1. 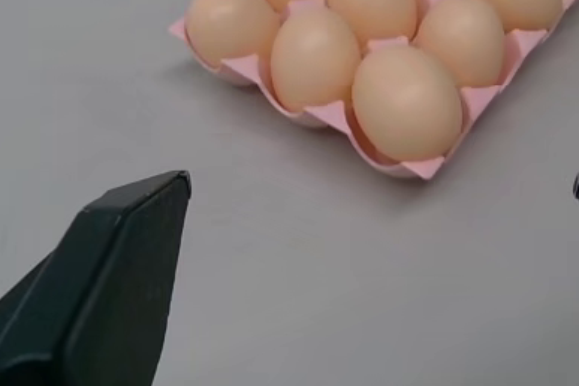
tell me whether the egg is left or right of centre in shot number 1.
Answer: right
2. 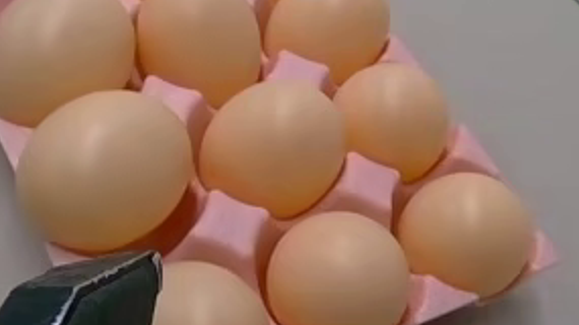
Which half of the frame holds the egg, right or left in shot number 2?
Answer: left
